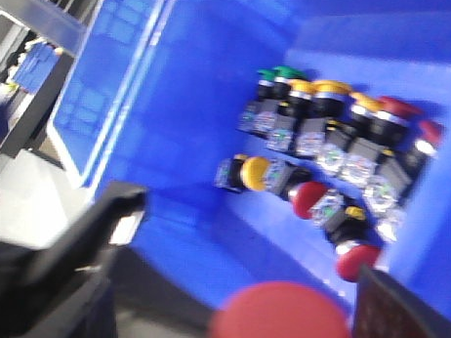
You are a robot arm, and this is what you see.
The blue bin @ x=436, y=32: still ahead of the fingertips after they advance 130 mm in the direction they face? True or false?
true
how much do we translate the arm in the plane normal to the approach direction to target the blue bin @ x=436, y=32
Use millimeters. Number only. Use signs: + is right and up.
(170, 45)
Find the distance between the yellow button @ x=254, y=167 and the camera. Use millimeters. Number only.
500
Please report the left/right offset of the yellow button @ x=254, y=167 from the gripper. Use millimeters. Number only. Count right as positive.
29
